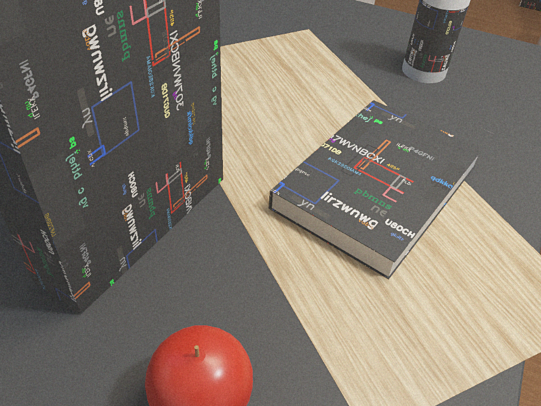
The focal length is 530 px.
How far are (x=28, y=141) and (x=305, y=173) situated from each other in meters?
0.265

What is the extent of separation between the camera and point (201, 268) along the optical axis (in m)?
0.451

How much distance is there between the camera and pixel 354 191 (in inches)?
19.26

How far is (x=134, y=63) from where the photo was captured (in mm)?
345

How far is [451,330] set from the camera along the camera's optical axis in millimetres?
420

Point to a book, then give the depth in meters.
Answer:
[375,185], 0.496 meters

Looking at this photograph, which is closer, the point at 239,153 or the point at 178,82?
the point at 178,82

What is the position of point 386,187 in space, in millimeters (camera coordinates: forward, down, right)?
(496, -15, 108)

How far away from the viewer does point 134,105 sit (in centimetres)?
36.3

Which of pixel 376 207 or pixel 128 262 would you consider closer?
pixel 128 262

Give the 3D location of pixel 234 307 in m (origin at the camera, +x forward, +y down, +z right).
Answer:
(0.426, 0.083, -0.029)

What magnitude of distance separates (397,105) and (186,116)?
303 mm

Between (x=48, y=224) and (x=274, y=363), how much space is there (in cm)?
18.6

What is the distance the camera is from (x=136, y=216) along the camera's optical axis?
1.388ft

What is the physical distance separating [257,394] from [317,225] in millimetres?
159

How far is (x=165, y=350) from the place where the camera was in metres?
0.333

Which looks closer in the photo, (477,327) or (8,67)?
(8,67)

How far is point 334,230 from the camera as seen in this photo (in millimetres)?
463
